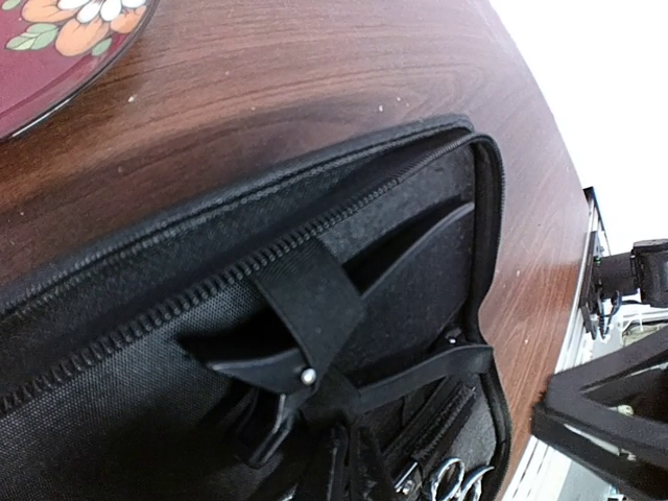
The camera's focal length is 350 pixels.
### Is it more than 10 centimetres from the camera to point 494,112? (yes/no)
Yes

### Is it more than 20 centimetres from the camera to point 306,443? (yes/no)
No

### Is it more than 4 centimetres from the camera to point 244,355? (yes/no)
Yes

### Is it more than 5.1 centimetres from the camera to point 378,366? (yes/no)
Yes

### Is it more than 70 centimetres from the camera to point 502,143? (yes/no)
No

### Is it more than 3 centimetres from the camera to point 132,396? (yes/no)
Yes

